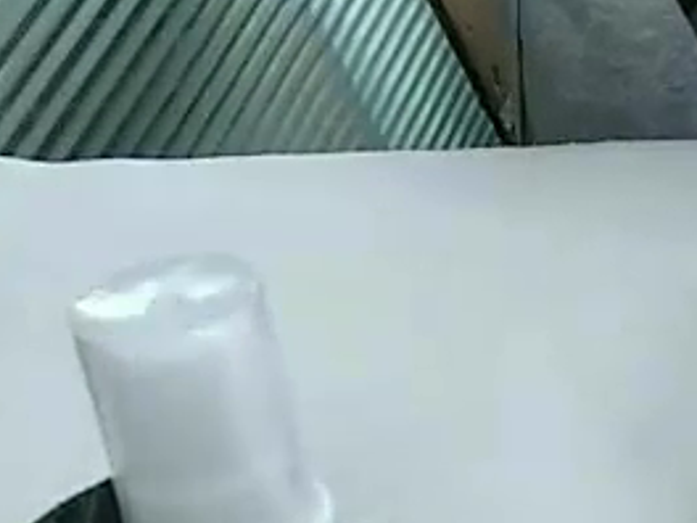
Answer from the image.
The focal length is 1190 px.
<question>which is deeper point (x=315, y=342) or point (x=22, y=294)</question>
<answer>point (x=22, y=294)</answer>
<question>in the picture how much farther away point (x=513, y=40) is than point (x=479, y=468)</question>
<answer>0.067 metres</answer>
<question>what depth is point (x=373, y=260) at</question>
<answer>0.489 metres</answer>
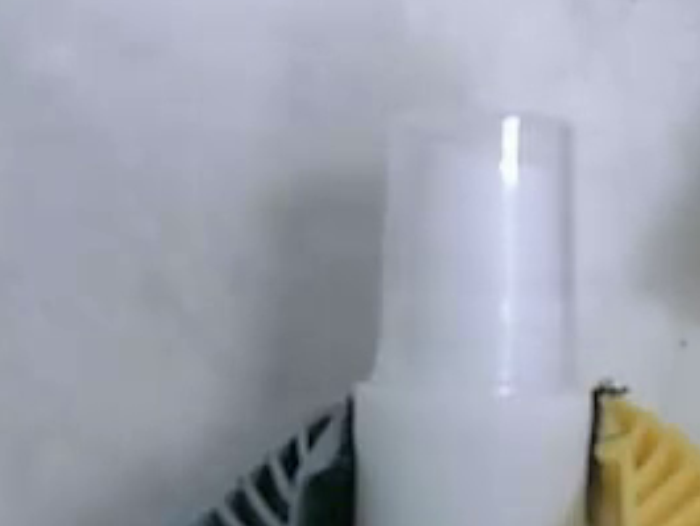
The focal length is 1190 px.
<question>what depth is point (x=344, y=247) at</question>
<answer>0.138 metres</answer>
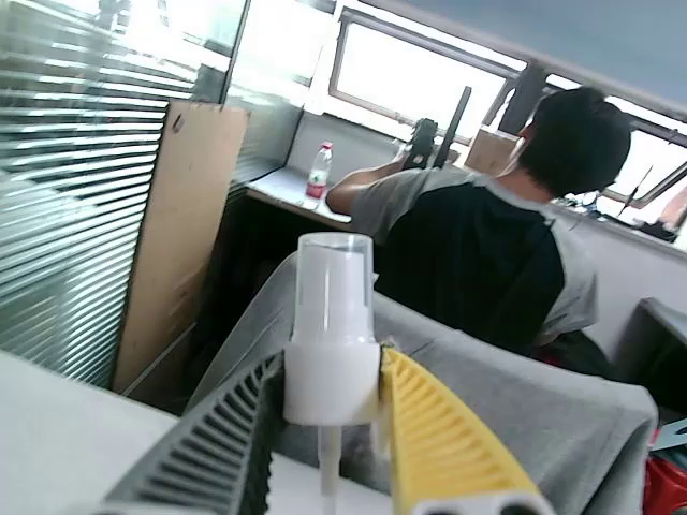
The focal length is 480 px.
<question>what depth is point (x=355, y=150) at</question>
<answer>2.375 metres</answer>
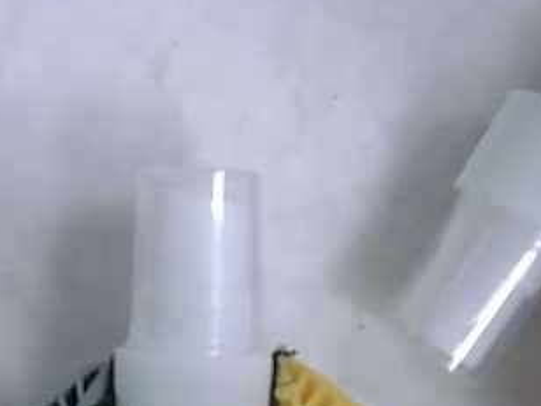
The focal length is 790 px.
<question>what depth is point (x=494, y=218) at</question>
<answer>0.120 metres</answer>
